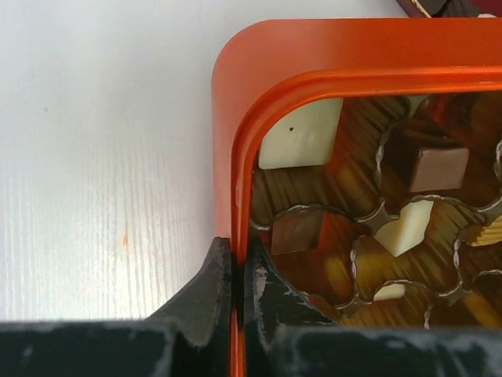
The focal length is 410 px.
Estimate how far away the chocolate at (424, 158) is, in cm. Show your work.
Actual size ≈ 3.1 cm
Edges: (391, 132), (460, 186)
Apparent size = √((460 − 391)² + (186 − 132)²) = 88 px
Depth = focal length × actual size / apparent size = 410 × 3.1 / 88 = 14.4 cm
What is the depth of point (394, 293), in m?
0.17
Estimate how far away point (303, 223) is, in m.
0.16
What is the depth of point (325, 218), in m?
0.17
